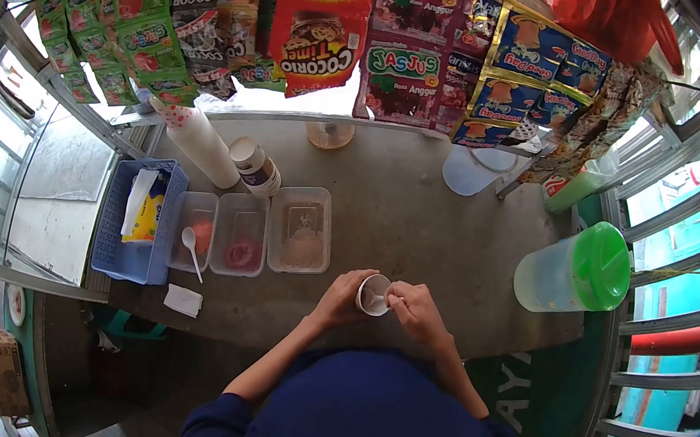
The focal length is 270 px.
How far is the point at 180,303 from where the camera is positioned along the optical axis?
46.4cm

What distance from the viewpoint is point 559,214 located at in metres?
0.593

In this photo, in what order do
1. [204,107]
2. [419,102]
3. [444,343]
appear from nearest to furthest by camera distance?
[419,102], [444,343], [204,107]

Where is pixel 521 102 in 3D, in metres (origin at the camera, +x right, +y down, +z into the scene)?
(0.195, -0.132, 0.241)

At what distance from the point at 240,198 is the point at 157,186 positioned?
0.214 metres

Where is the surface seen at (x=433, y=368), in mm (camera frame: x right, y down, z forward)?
(113, 200, 309)

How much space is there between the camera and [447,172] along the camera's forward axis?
1.894ft

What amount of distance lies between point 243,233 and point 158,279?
0.722ft

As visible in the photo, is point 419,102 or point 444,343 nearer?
point 419,102

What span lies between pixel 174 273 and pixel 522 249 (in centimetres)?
82.1

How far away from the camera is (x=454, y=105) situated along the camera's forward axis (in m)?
0.271

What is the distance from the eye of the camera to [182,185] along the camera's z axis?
0.542 m

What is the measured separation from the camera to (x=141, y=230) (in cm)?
46.4

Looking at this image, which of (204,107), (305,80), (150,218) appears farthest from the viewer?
(150,218)

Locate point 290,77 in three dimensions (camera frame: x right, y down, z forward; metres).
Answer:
(-0.045, -0.109, 0.183)

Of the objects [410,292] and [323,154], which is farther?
[323,154]

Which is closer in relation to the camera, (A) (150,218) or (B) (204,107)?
(B) (204,107)

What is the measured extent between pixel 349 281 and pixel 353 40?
35.0 cm

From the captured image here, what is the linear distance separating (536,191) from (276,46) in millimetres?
741

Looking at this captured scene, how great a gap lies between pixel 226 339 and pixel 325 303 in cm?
24.0

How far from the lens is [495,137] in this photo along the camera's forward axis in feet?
1.056

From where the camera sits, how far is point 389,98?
0.210 meters

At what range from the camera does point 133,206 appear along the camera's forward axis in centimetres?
44.1
